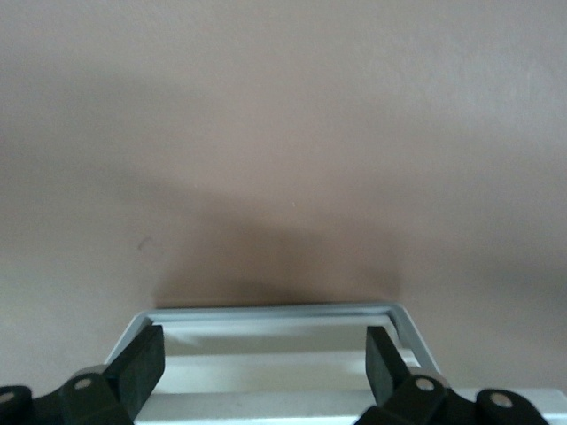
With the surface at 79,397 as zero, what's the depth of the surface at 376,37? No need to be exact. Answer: ~175 millimetres
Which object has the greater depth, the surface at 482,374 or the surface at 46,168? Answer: the surface at 482,374
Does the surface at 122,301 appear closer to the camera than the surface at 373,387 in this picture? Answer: no
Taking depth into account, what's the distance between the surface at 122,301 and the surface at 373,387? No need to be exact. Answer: ~321 millimetres
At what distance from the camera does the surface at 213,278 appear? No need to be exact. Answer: ~361 millimetres
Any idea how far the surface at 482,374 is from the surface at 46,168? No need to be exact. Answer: ~522 millimetres
